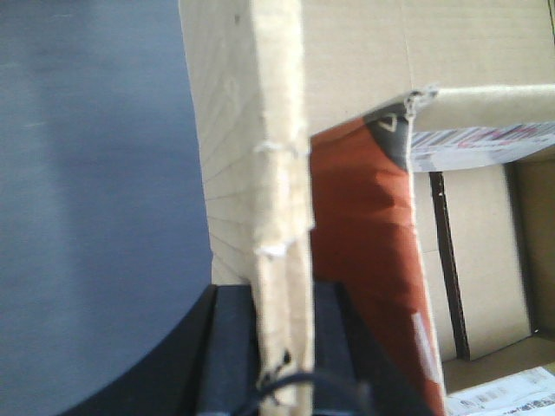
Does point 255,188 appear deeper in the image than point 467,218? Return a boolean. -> false
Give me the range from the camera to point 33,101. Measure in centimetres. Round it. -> 56 cm
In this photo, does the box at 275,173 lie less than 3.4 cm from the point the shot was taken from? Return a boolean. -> false
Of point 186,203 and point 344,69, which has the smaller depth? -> point 344,69
